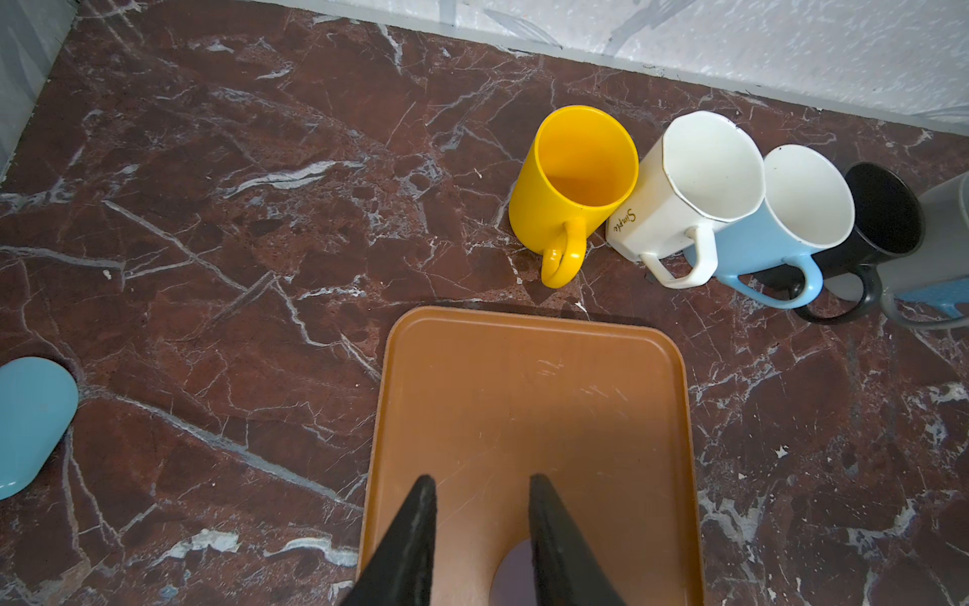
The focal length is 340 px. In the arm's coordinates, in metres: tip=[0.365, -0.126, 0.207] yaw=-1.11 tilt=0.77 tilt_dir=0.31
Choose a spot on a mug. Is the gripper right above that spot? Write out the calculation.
Mug: pixel (580, 169)
Going straight down, the gripper lands at: (443, 440)
Offset right in the image: about 0.114 m
Offset up in the image: about 0.216 m
Image right, in the arm's axes = (cos(yaw), sin(yaw)) = (cos(-1.11), sin(-1.11)) = (0.445, -0.896)
Image up, in the arm's axes = (-sin(yaw), cos(yaw)) = (0.896, 0.445)
Move = offset right * image right + offset up * image up = 0.114 * (0.445, -0.896) + 0.216 * (0.896, 0.445) = (0.244, -0.006) m
New position = tip + move = (0.365, -0.126) + (0.244, -0.006) = (0.609, -0.132) m
Length of the move = sqrt(0.244^2 + (-0.006)^2) = 0.244 m
Lined up (within 0.02 m)? 0.244 >= 0.02, so no
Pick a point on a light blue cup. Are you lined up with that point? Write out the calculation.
Light blue cup: pixel (802, 221)
Going straight down, the gripper lands at: (443, 440)
Offset right in the image: about 0.296 m
Offset up in the image: about 0.165 m
Image right, in the arm's axes = (cos(yaw), sin(yaw)) = (cos(-1.11), sin(-1.11)) = (0.445, -0.896)
Image up, in the arm's axes = (-sin(yaw), cos(yaw)) = (0.896, 0.445)
Move = offset right * image right + offset up * image up = 0.296 * (0.445, -0.896) + 0.165 * (0.896, 0.445) = (0.280, -0.192) m
New position = tip + move = (0.365, -0.126) + (0.280, -0.192) = (0.645, -0.318) m
Length of the move = sqrt(0.280^2 + (-0.192)^2) = 0.340 m
Lined up (within 0.02 m)? 0.340 >= 0.02, so no
